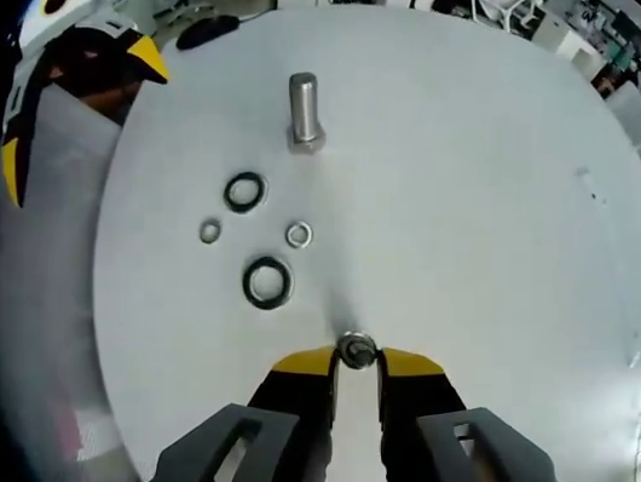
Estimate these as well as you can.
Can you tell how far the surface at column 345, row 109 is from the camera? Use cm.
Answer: Around 21.7 centimeters.
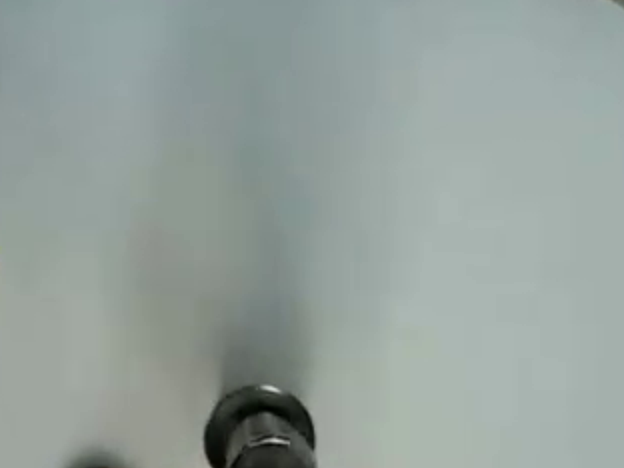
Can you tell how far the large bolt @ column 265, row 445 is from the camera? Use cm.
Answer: Around 7.2 centimeters.
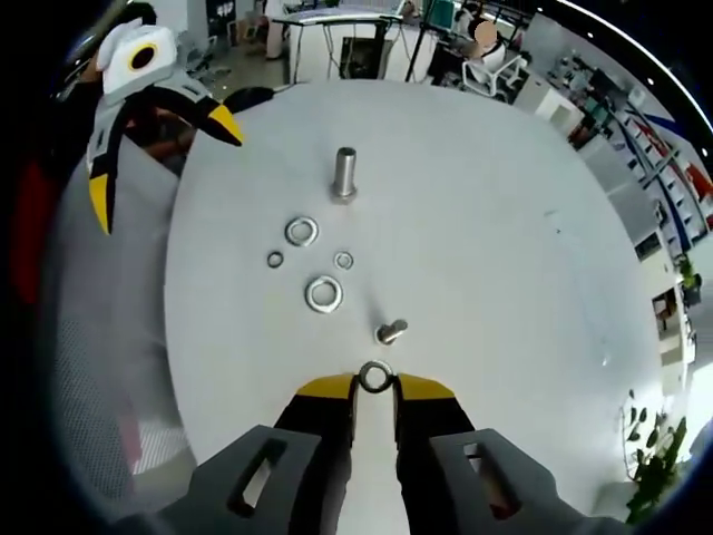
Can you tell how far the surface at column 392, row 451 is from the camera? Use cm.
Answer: Around 16.6 centimeters.
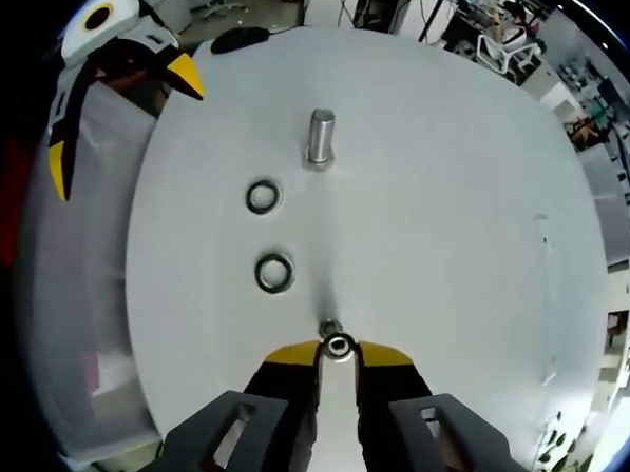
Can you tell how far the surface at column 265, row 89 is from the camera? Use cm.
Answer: Around 24.6 centimeters.
